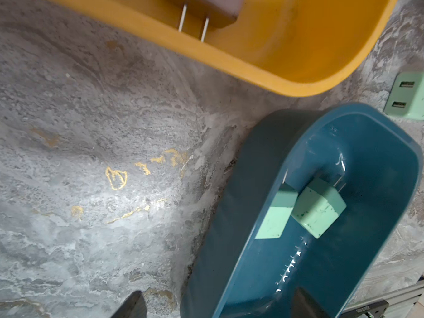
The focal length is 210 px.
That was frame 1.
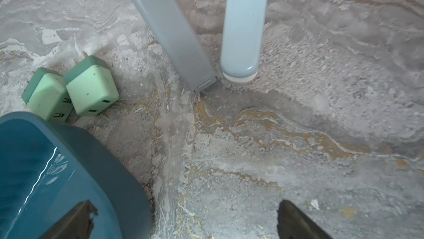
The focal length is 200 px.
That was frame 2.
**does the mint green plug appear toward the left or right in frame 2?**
left

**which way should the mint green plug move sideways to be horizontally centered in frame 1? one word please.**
left

